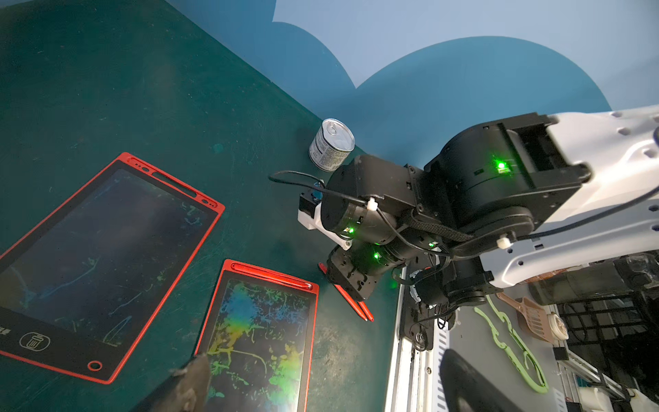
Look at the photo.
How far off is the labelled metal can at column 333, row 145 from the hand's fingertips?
37.1 centimeters.
